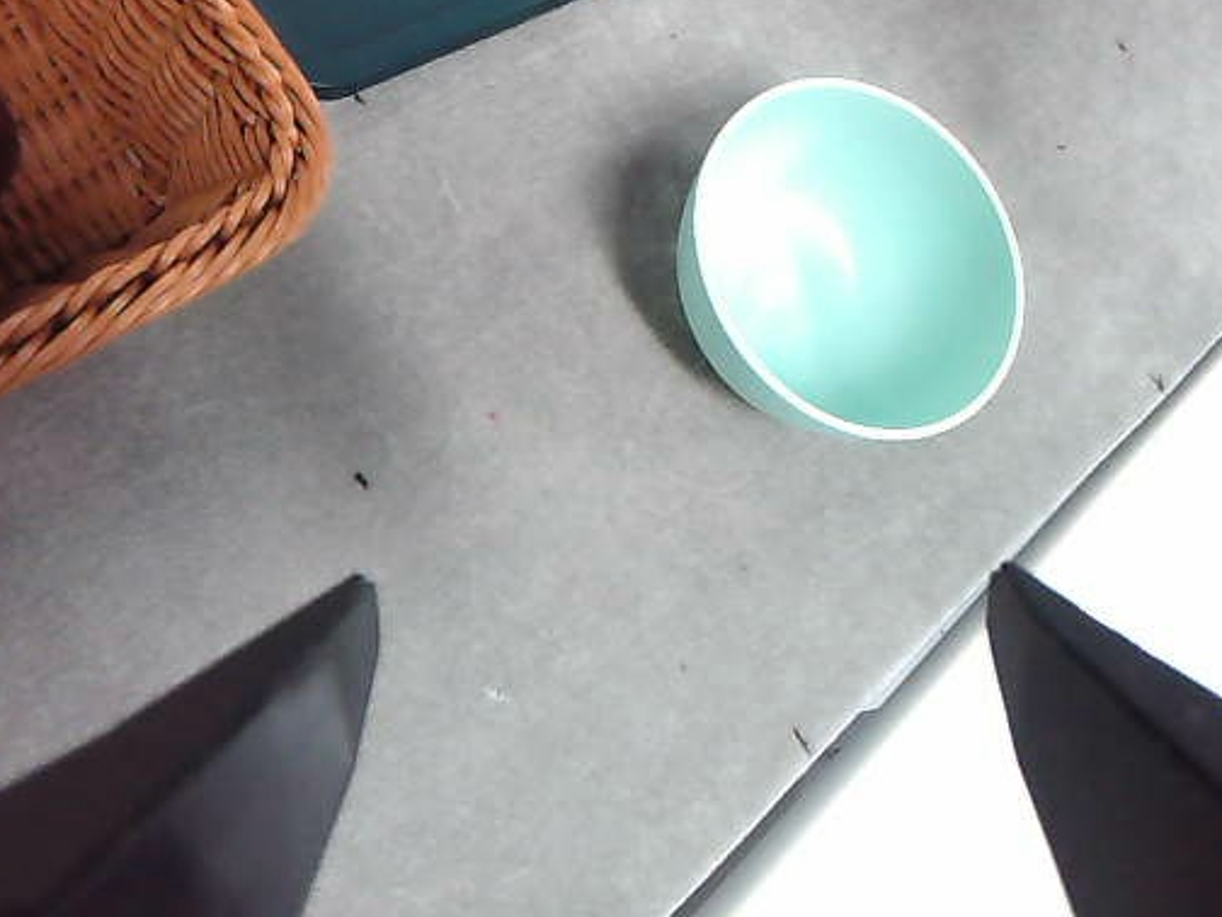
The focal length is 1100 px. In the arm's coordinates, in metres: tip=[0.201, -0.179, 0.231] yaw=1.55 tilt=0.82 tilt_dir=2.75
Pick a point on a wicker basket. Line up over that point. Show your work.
Wicker basket: at (175, 146)
Spot straight below the gripper: (423, 721)
Offset right in the image ≈ -0.083 m
Offset up in the image ≈ 0.143 m
Image right, in the arm's axes = (cos(yaw), sin(yaw)) = (cos(1.55), sin(1.55)) = (0.021, 1.000)
Image up, in the arm's axes = (-sin(yaw), cos(yaw)) = (-1.000, 0.021)
Move = offset right × image right + offset up × image up = -0.083 × (0.021, 1.000) + 0.143 × (-1.000, 0.021) = (-0.145, -0.080) m
Target = tip + move = (0.201, -0.179) + (-0.145, -0.080) = (0.056, -0.259) m
Length of the move = √((-0.145)² + (-0.080)²) = 0.166 m
Lined up to begin with (within 0.02 m)? 0.166 ≥ 0.02, so no
